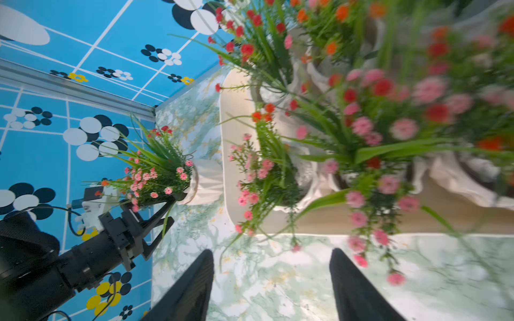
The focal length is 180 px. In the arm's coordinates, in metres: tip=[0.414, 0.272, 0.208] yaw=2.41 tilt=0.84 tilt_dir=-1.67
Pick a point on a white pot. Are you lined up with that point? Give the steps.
White pot: at (204, 191)
Spot straight below the gripper: (344, 218)
Offset right in the picture ≈ -0.245 m
Offset up in the picture ≈ 0.034 m
Picture right, in the arm's axes = (cos(yaw), sin(yaw)) = (cos(2.41), sin(2.41)) = (-0.744, 0.668)
Picture up, in the arm's axes = (-sin(yaw), cos(yaw)) = (-0.668, -0.744)
Move = offset right · picture right + offset up · picture up = -0.245 · (-0.744, 0.668) + 0.034 · (-0.668, -0.744) = (0.160, -0.189) m
New position = tip + move = (0.414, 0.272) + (0.160, -0.189) = (0.574, 0.083) m
Length of the move = √(0.160² + (-0.189)²) = 0.248 m
Lined up (within 0.02 m)? 0.248 ≥ 0.02, so no
